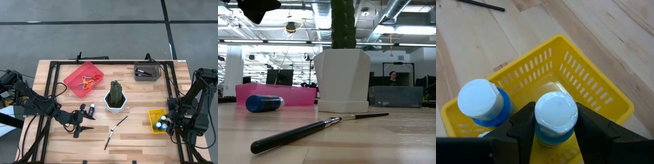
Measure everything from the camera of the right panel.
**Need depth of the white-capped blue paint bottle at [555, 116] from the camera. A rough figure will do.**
I'd estimate 9 cm.

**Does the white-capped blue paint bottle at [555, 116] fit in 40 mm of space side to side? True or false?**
true

